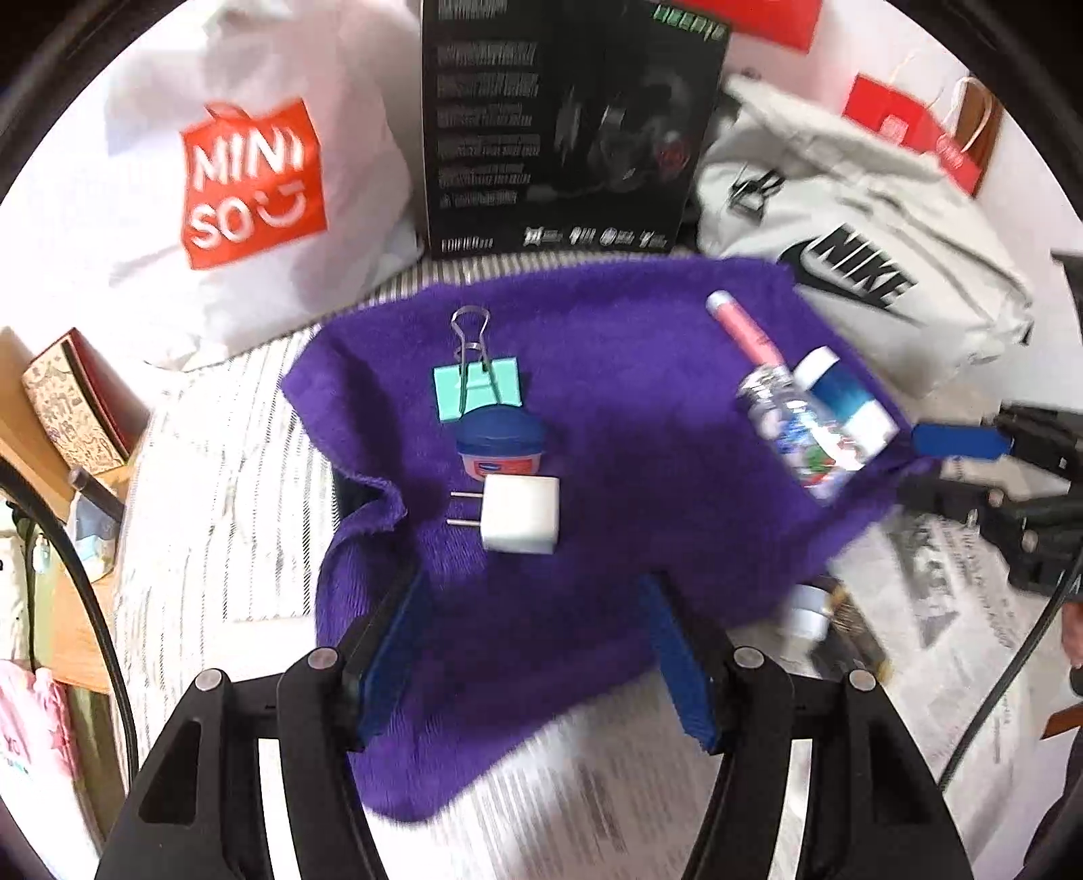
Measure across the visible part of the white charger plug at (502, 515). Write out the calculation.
Actual size ≈ 3.0 cm
Endpoints: (501, 552), (505, 475)
Apparent size = √((505 − 501)² + (552 − 475)²) = 77 px
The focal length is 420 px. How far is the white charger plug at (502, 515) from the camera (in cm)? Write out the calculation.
Distance from the camera = focal length × actual size ÷ apparent size = 420 × 3.0 ÷ 77 = 16.4 cm
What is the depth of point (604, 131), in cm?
21.8
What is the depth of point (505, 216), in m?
0.269
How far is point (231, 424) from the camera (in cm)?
20.4
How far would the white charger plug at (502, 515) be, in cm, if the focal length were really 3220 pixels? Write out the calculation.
Distance from the camera = focal length × actual size ÷ apparent size = 3220 × 3.0 ÷ 77 = 125.5 cm
